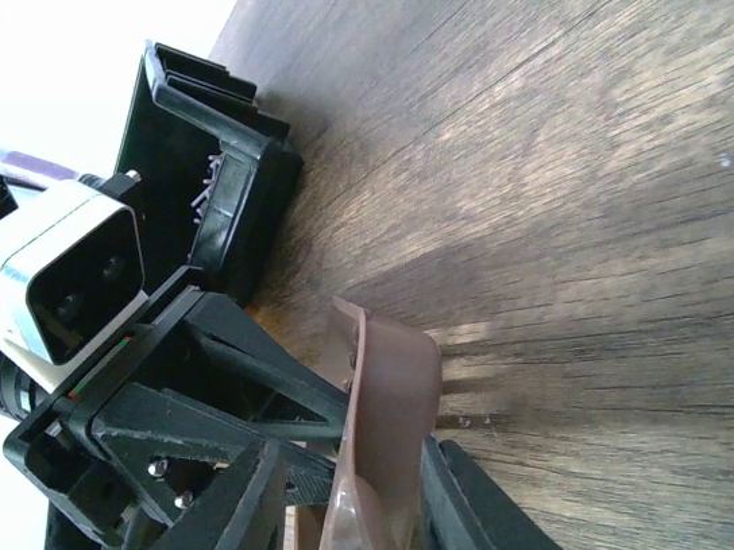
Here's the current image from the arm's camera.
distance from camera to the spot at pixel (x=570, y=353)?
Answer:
Approximately 126 millimetres.
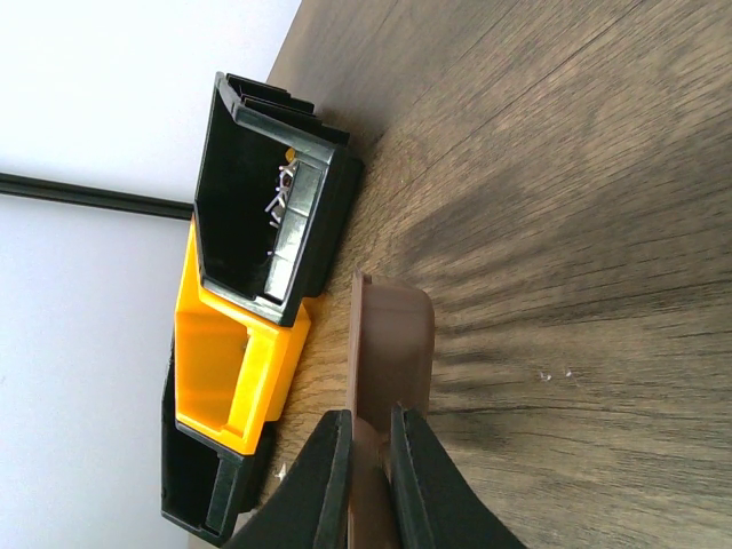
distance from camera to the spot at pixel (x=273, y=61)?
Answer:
Approximately 575 millimetres.
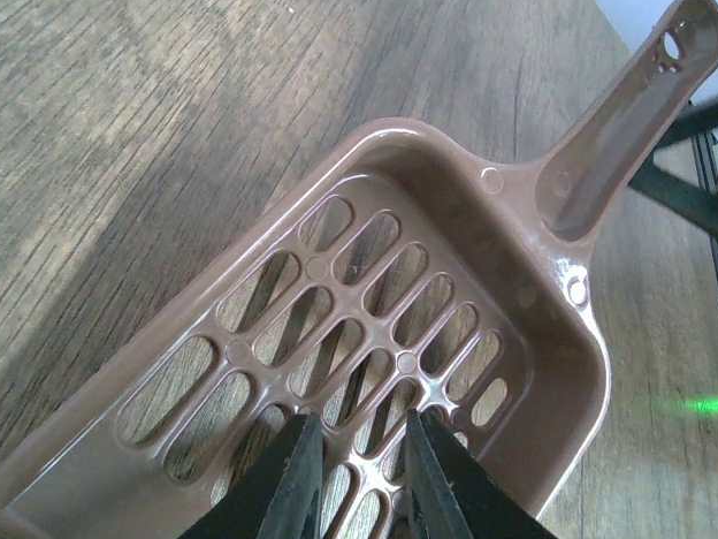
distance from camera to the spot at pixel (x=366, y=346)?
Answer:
Approximately 107 millimetres.
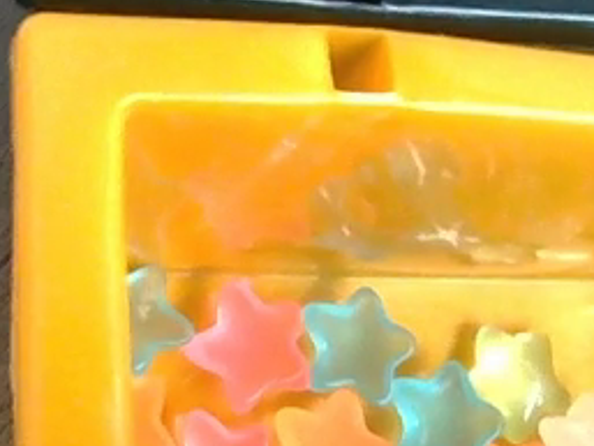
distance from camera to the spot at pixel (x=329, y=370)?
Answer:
Approximately 159 millimetres.
